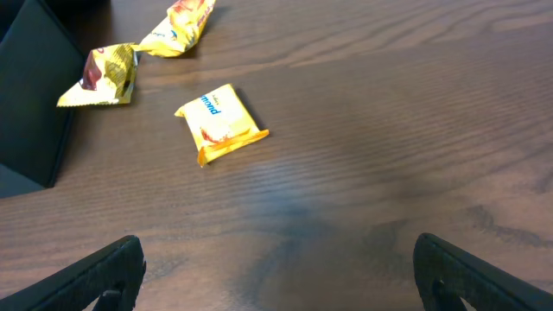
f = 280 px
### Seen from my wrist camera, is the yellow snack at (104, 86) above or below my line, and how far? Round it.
You need 2 centimeters up.

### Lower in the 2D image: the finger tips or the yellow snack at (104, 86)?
In the 2D image, the finger tips appear lower than the yellow snack at (104, 86).

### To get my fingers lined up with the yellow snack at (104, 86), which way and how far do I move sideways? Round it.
Roughly 16 centimeters left for the yellow snack at (104, 86).

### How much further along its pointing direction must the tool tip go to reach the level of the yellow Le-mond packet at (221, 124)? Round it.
It's 15 centimeters.

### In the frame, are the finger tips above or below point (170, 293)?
In the frame, the finger tips are above point (170, 293).

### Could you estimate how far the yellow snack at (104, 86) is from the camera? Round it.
Maybe 26 centimeters.

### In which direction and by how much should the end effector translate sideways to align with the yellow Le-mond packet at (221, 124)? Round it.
Something like 4 centimeters left.

